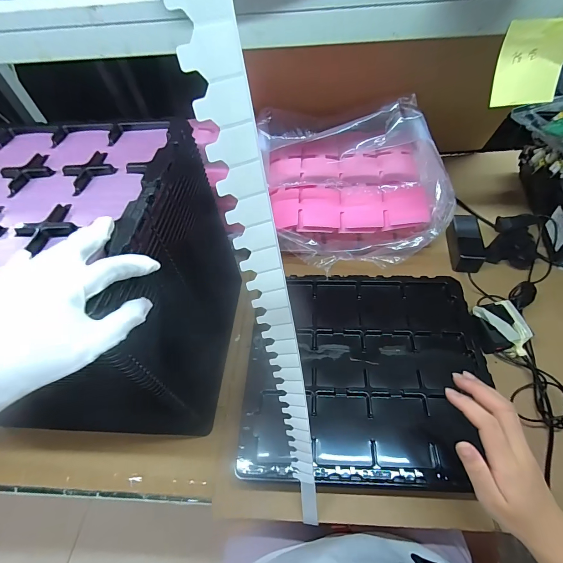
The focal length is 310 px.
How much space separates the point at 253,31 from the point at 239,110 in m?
0.252

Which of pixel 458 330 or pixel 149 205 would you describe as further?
pixel 458 330

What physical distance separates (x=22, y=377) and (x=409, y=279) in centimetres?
55.0

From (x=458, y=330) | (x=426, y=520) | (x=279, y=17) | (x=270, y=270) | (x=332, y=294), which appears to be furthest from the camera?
(x=332, y=294)

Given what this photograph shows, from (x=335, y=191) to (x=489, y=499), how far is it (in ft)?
1.732

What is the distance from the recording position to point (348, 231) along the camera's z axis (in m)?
0.608

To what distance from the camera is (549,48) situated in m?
0.323

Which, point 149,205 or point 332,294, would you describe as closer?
point 149,205

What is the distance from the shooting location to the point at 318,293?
585mm

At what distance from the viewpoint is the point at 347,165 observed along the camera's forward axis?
665mm

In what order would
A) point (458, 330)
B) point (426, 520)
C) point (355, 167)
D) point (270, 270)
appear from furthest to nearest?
point (355, 167) > point (458, 330) > point (426, 520) > point (270, 270)

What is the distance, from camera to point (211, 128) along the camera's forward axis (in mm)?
704

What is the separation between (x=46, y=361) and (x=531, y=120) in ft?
2.859

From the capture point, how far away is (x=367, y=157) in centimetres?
67.7

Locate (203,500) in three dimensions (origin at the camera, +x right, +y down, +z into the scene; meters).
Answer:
(-0.113, 0.323, 0.453)

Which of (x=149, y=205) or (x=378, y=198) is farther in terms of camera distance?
(x=378, y=198)

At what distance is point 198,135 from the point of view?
67.3 centimetres

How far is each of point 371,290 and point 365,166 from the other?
0.272 m

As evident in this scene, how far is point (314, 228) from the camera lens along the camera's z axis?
0.611 meters

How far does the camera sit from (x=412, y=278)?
22.49 inches

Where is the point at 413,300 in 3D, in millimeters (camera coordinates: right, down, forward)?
(244, 36, 557)

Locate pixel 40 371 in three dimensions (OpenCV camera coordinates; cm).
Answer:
(-17.3, 6.5, 23.2)

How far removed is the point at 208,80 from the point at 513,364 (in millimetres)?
612
